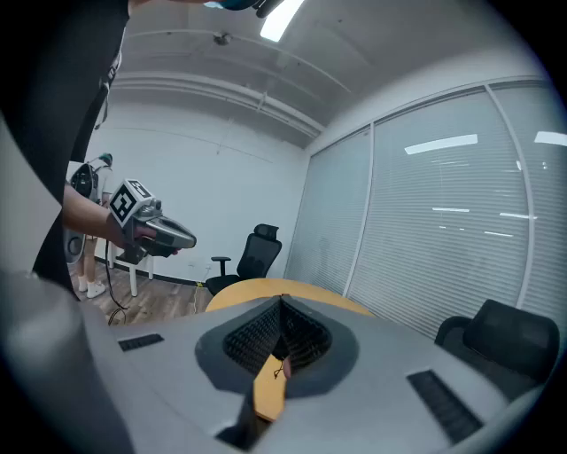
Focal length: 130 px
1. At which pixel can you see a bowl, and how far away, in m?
No bowl in this image
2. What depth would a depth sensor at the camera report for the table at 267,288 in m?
0.85
